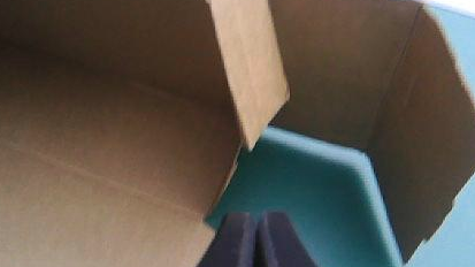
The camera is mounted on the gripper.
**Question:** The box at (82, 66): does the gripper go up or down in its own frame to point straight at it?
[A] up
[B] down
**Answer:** [B] down

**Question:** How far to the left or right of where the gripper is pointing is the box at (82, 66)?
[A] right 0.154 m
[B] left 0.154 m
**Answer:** [B] left 0.154 m

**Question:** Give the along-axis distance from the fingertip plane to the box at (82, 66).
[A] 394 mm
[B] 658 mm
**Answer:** [A] 394 mm

